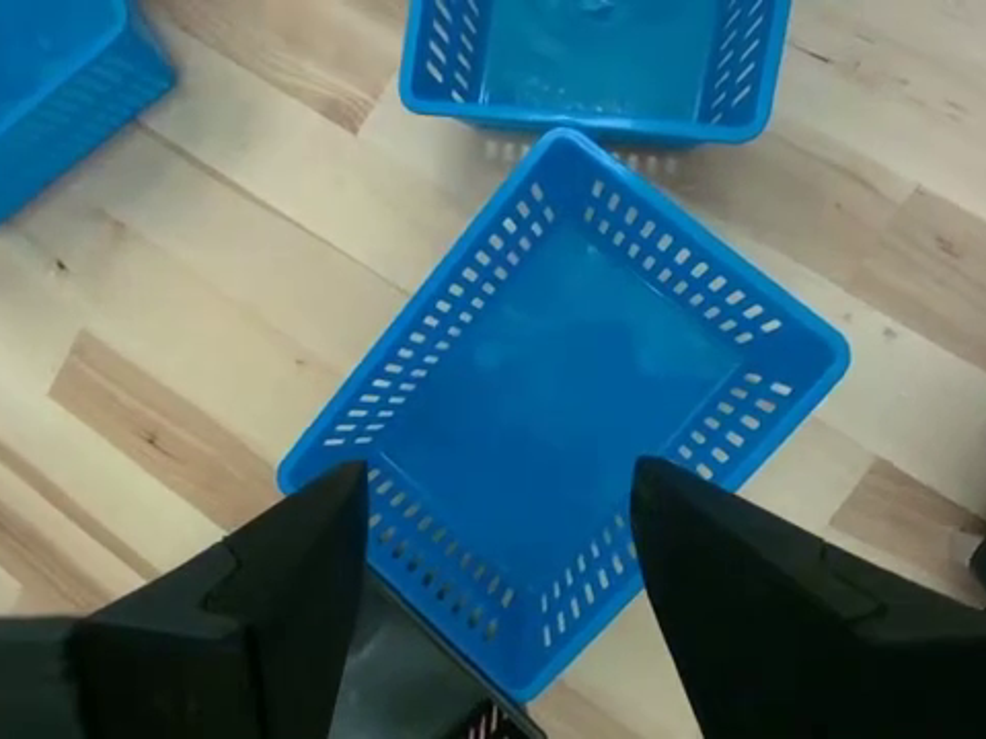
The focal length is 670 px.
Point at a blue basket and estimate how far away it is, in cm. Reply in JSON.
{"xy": [567, 401], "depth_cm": 26.5}
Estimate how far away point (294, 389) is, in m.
0.29
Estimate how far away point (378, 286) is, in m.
0.28
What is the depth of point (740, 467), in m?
0.20
